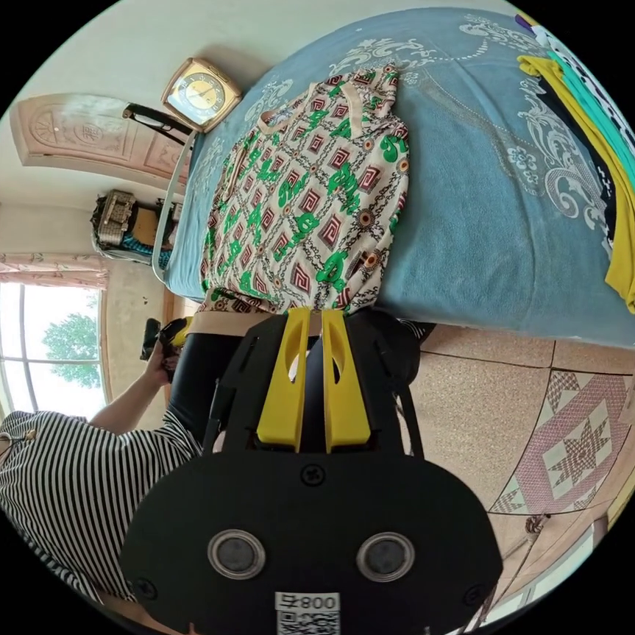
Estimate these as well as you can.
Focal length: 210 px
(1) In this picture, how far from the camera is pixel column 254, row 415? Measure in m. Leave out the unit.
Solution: 0.064
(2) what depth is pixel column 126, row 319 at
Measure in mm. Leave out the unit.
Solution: 2037
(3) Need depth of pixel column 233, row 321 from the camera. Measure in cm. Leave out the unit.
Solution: 42.1
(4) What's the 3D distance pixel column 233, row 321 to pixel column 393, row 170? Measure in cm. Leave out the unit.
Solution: 39.4
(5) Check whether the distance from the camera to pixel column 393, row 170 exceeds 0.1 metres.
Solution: yes
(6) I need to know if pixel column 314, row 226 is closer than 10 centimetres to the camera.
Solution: no
